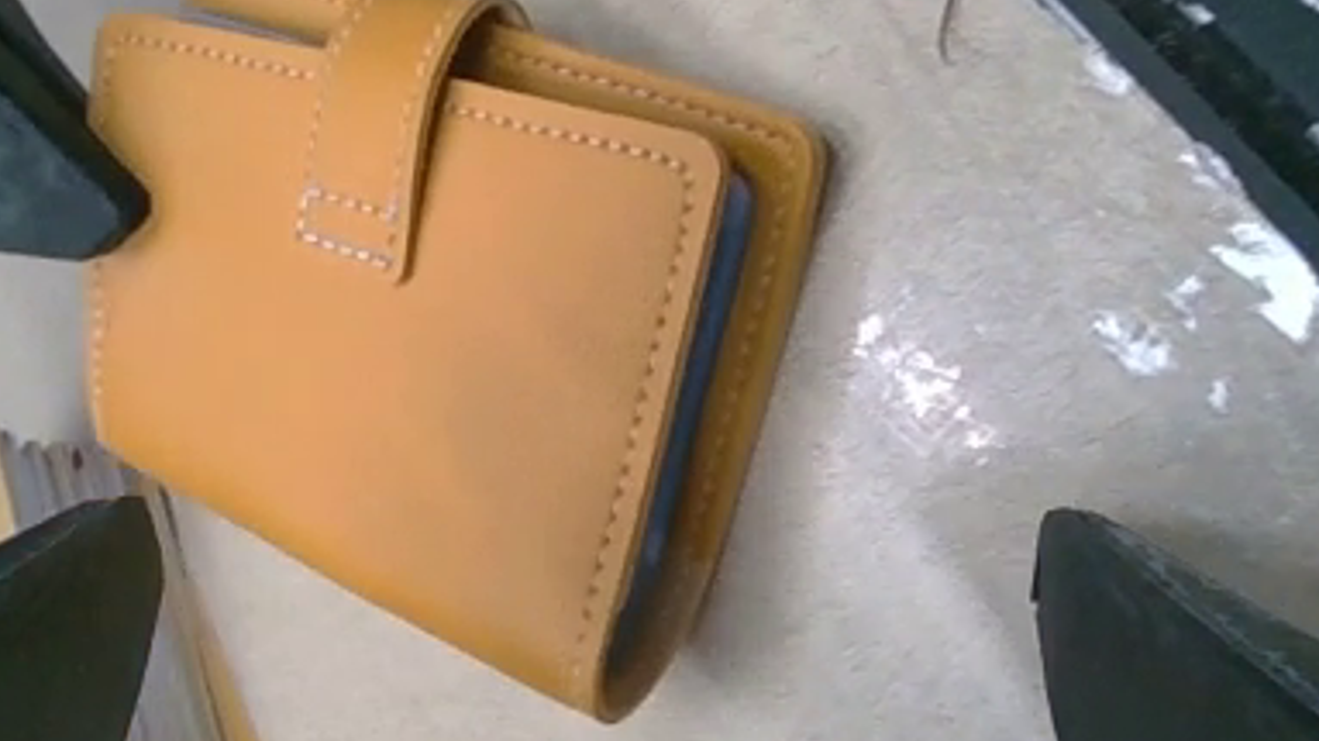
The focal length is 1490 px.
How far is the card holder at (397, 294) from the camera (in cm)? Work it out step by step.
Real size ≈ 8.2 cm
Edges: (303, 559), (525, 17)
Size in pixels = √((525 − 303)² + (559 − 17)²) = 586 px
Depth = focal length × real size / size in pixels = 1490 × 8.2 / 586 = 20.8 cm
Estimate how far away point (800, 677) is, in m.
0.181
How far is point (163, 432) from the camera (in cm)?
22.4
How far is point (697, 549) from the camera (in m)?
0.187
